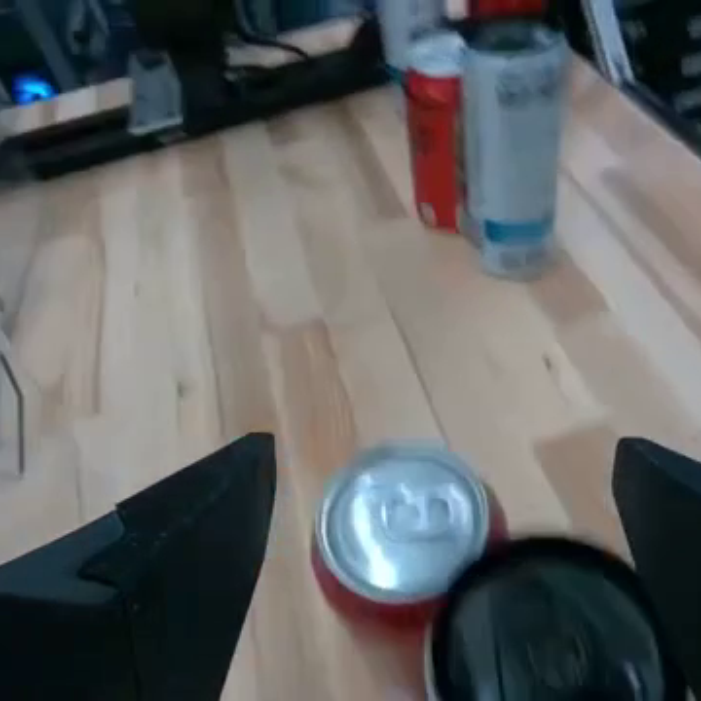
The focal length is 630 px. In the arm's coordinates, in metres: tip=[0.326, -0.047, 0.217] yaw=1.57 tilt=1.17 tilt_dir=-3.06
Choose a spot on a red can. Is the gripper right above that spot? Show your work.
Red can: pixel (435, 59)
Where the gripper would land: (485, 638)
Gap right in the picture ≈ 0.008 m (as if seen from straight overhead; perspective puts the point's pixel left of the landing spot)
Gap up in the picture ≈ 0.345 m
Picture right, in the arm's axes = (cos(yaw), sin(yaw)) = (cos(1.57), sin(1.57)) = (0.001, 1.000)
Picture up, in the arm's axes = (-sin(yaw), cos(yaw)) = (-1.000, 0.001)
Move = gap right × picture right + gap up × picture up = 0.008 × (0.001, 1.000) + 0.345 × (-1.000, 0.001) = (-0.345, 0.008) m
Target = tip + move = (0.326, -0.047) + (-0.345, 0.008) = (-0.019, -0.039) m
Length of the move = √((-0.345)² + 0.008²) = 0.345 m
Lined up (within 0.02 m)? 0.345 ≥ 0.02, so no
